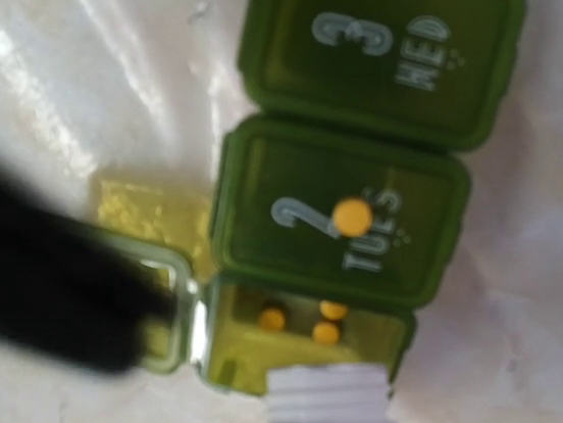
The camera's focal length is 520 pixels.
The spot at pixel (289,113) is 2.5 centimeters above the work surface.
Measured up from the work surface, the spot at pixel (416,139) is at 2.5 centimeters.
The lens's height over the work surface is 10.6 centimeters.
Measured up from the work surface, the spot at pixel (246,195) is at 2.5 centimeters.
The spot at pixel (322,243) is 2.6 centimeters above the work surface.
